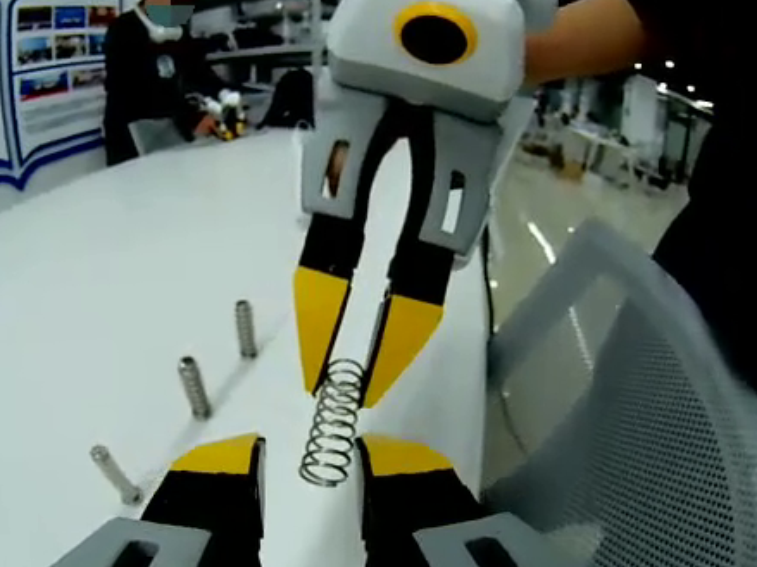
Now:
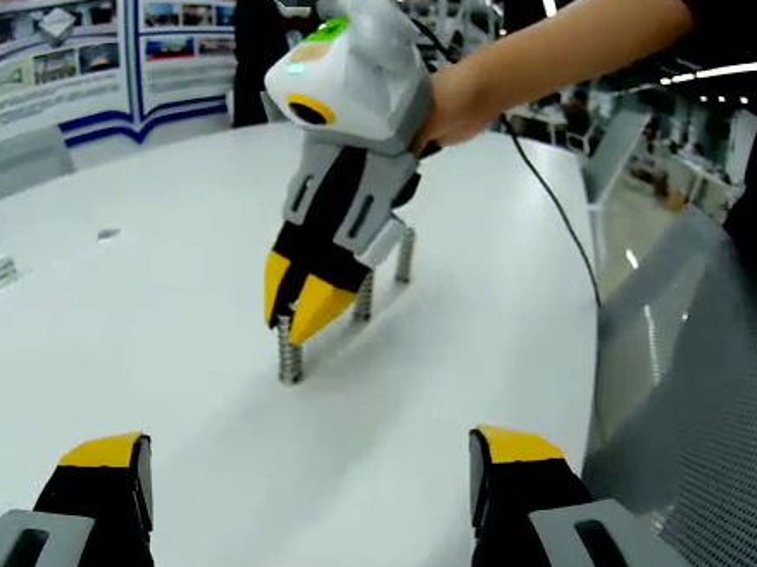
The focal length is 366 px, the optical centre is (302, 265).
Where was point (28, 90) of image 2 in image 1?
out of view
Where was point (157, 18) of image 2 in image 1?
[30, 54]
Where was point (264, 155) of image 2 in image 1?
[126, 201]
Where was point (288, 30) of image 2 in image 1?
[159, 55]
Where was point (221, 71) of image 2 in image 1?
[95, 103]
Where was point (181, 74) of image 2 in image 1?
[57, 112]
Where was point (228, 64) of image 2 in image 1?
[100, 96]
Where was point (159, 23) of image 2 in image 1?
[32, 59]
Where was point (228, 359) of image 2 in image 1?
[77, 477]
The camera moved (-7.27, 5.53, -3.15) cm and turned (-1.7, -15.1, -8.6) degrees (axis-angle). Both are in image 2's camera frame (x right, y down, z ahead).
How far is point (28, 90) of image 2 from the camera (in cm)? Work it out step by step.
Same point in image 1: out of view, so can't triangulate
Estimated depth ≈ 141.5 cm
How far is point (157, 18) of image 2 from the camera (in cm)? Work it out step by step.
Same point in image 1: (30, 54)
Lens distortion: too large to triangulate
Estimated depth ≈ 182.6 cm
